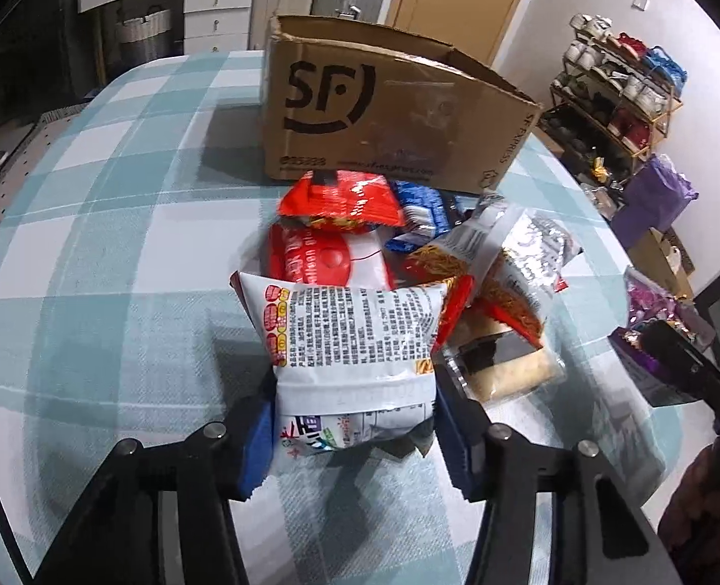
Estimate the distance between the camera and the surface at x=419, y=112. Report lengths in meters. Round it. 0.18
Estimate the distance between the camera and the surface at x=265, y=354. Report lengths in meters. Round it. 0.15
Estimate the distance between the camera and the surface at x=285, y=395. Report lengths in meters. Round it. 0.09
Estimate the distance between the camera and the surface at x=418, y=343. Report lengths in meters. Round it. 0.10
